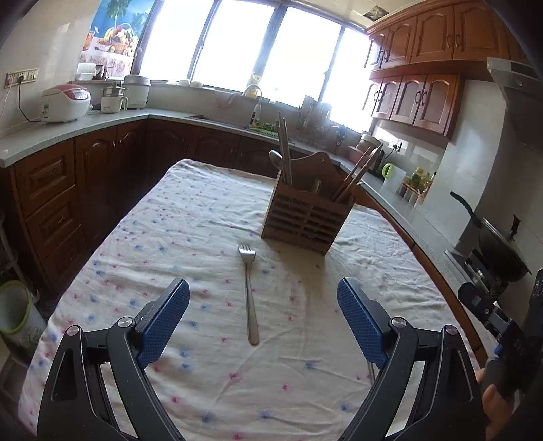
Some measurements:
Which sits in front relative to the camera, the spot at pixel x=173, y=181 or the spot at pixel x=401, y=365?
The spot at pixel x=401, y=365
is the spot at pixel x=179, y=328 closer than 10 centimetres to the camera
Write 1 for yes and 0 for no.
0
hey which is further back, the spot at pixel x=398, y=265 or the spot at pixel x=355, y=68
The spot at pixel x=355, y=68
What depth would a depth sensor at the camera report for the spot at pixel x=215, y=77?
167.7 centimetres
What's the distance between the spot at pixel x=215, y=77 and the spot at pixel x=401, y=365?
226.3 centimetres
